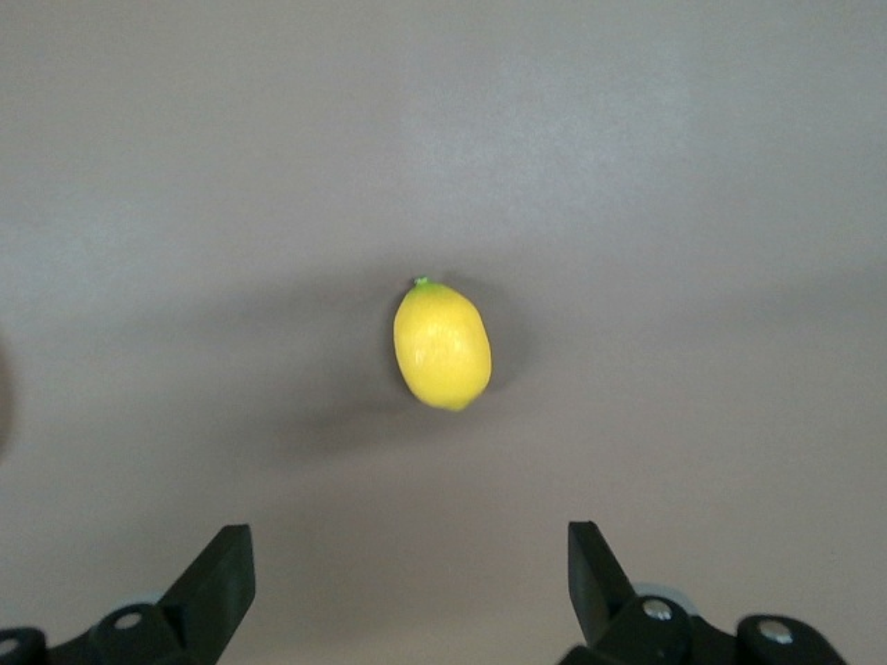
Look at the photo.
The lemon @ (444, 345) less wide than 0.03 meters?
Nope
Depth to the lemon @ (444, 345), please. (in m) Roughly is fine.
0.34 meters
